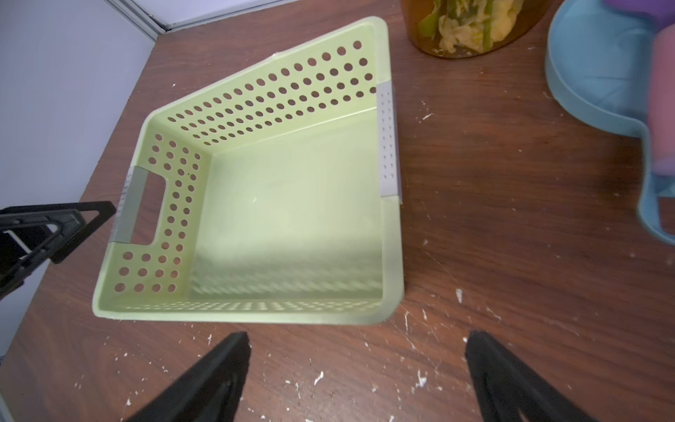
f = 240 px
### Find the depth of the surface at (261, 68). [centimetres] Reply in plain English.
The surface at (261, 68) sits 22.8 centimetres from the camera.

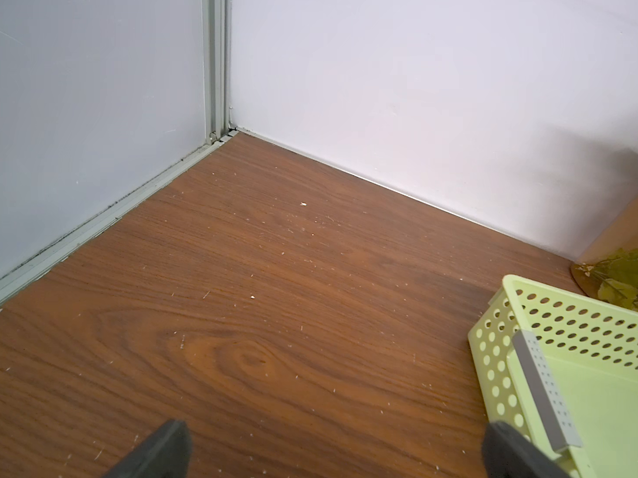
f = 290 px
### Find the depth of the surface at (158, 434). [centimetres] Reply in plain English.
The surface at (158, 434) sits 8.4 centimetres from the camera.

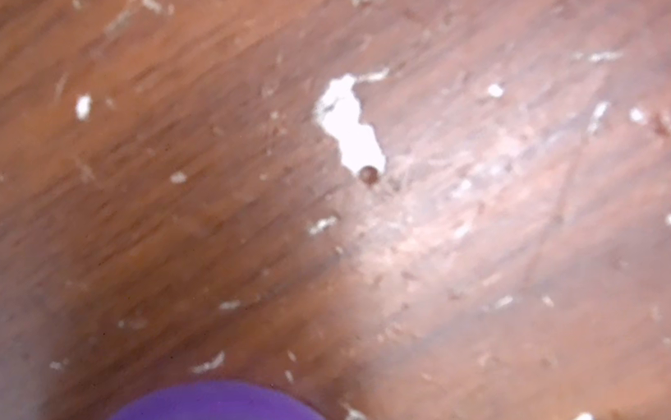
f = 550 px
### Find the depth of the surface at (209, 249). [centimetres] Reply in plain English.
The surface at (209, 249) sits 7.9 centimetres from the camera.

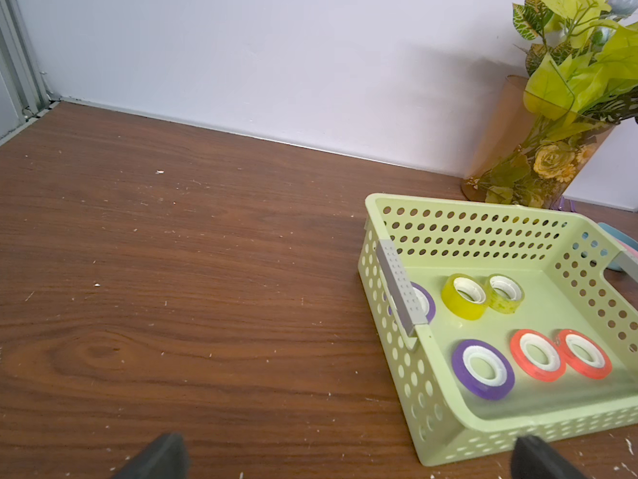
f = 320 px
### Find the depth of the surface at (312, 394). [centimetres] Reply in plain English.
The surface at (312, 394) sits 24.1 centimetres from the camera.

